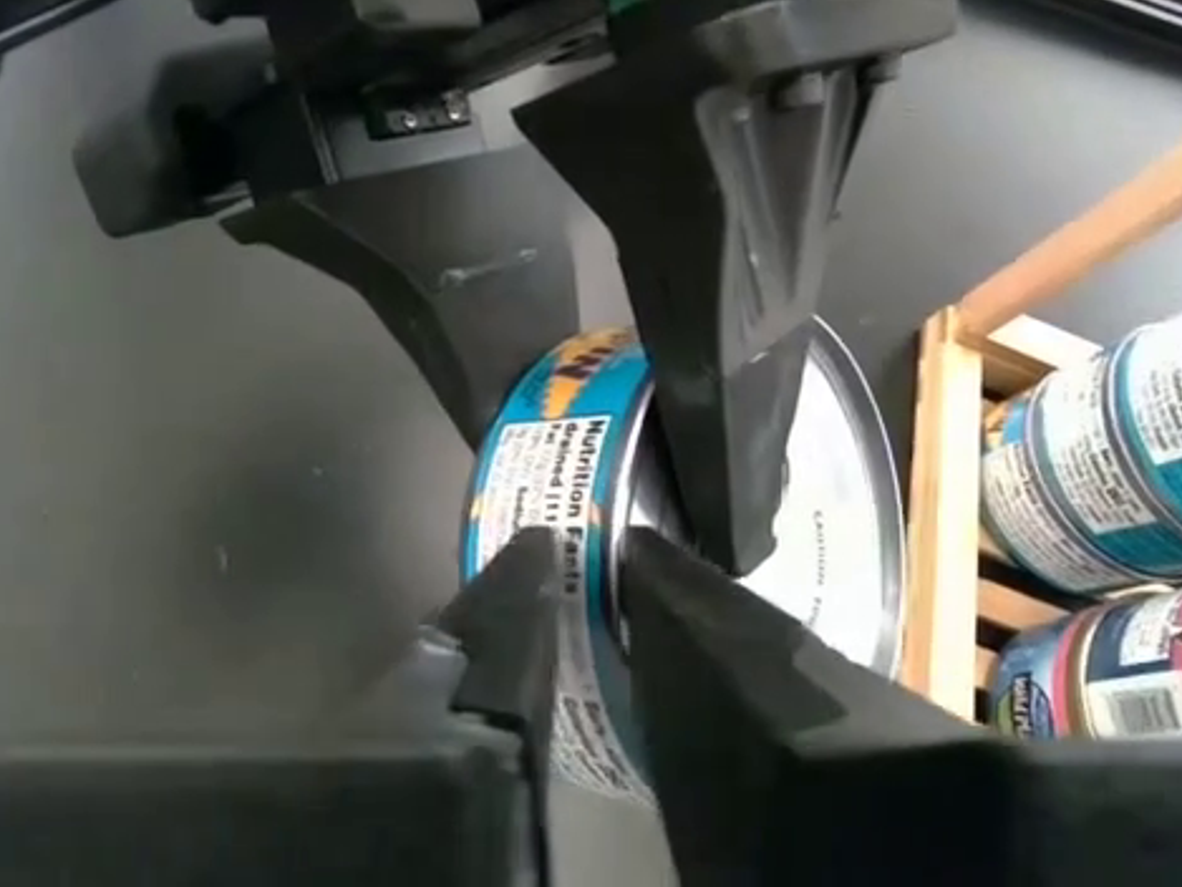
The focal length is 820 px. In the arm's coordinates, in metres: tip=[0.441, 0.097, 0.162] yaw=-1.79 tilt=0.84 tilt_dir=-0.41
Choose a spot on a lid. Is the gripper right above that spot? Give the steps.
Lid: at (802, 520)
Spot straight below the gripper: (572, 570)
Offset right in the image: about 0.052 m
Offset up in the image: about 0.020 m
Image right, in the arm's axes = (cos(yaw), sin(yaw)) = (cos(-1.79), sin(-1.79)) = (-0.217, -0.976)
Image up, in the arm's axes = (-sin(yaw), cos(yaw)) = (0.976, -0.217)
Move = offset right * image right + offset up * image up = 0.052 * (-0.217, -0.976) + 0.020 * (0.976, -0.217) = (0.008, -0.055) m
Target = tip + move = (0.441, 0.097) + (0.008, -0.055) = (0.449, 0.042) m
Length of the move = sqrt(0.008^2 + (-0.055)^2) = 0.056 m
Lined up (within 0.02 m)? 0.056 >= 0.02, so no
